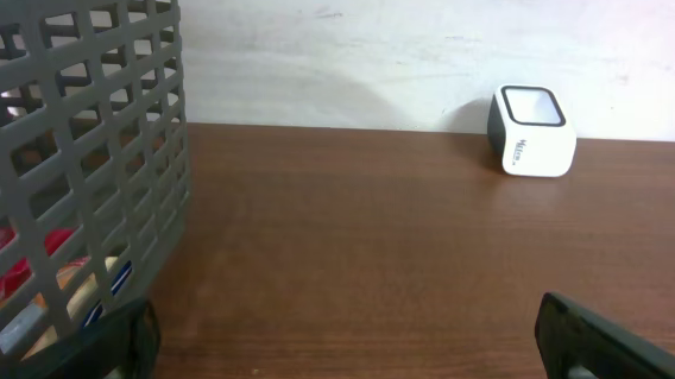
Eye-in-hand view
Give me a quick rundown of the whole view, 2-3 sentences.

A dark brown wood-look surface fills most of the view, with a pale, scuffed wall behind it. A grey lattice-sided basket with some items inside stands on the left, and a small white device with a dark-framed window sits near the wall on the right. Dark gripper fingers show at the two lower corners.

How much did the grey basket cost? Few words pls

Can't tell from the photo.

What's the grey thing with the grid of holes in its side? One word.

Basket

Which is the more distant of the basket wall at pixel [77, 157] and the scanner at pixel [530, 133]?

The scanner.

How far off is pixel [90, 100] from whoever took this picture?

8.0 inches.

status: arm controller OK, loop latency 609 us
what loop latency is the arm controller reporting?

The arm controller reports a loop latency of 609 us.

